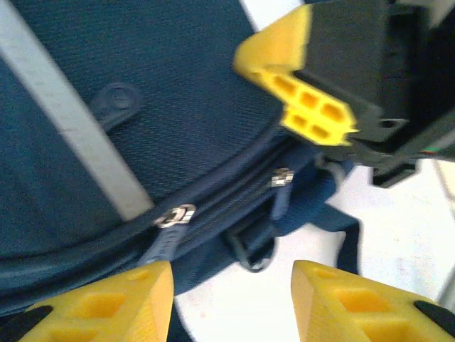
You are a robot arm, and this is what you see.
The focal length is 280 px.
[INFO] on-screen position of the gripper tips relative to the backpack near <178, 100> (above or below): below
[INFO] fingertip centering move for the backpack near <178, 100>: left: 0.9 in, up: 1.8 in
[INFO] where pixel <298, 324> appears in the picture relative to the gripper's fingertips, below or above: below
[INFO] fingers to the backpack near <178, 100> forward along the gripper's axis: 2.0 in
